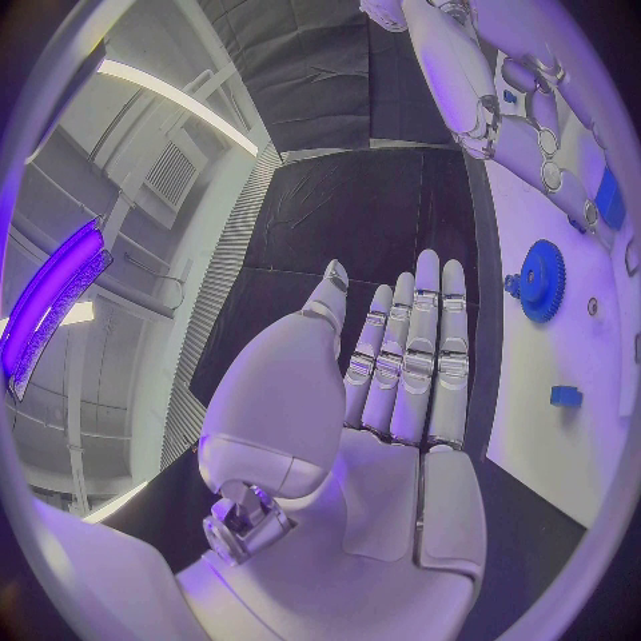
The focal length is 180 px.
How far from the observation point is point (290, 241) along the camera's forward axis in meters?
0.996

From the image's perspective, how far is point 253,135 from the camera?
1638 mm

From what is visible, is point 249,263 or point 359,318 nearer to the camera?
point 359,318

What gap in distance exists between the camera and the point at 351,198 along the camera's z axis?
0.890 m

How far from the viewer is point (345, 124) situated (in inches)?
35.60

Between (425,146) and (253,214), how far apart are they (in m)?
1.294

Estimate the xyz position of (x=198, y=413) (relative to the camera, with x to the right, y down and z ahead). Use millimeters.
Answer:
(-868, 504, 1009)

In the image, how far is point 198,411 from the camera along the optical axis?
39.79 inches

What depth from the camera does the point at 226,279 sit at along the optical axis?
1.220 meters

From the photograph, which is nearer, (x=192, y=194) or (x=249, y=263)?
(x=249, y=263)

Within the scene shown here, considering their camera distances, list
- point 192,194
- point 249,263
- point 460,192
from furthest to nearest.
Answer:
point 192,194 → point 249,263 → point 460,192

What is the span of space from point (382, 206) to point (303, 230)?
44.2cm

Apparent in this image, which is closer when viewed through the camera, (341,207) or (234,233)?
(341,207)

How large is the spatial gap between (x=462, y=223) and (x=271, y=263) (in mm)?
1017

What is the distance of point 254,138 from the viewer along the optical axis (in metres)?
1.638

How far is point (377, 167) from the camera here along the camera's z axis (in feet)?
2.879

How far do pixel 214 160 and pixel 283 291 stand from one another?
6.851 feet

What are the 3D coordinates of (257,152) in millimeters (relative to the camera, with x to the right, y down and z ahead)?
(-718, -1454, 1538)

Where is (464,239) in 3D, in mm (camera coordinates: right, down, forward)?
(605, -286, 612)

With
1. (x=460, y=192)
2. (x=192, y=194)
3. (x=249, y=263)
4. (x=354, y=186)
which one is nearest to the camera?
(x=460, y=192)

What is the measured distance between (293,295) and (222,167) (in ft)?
6.238

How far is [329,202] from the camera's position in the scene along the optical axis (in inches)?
37.11

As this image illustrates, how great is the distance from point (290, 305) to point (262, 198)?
0.917 meters
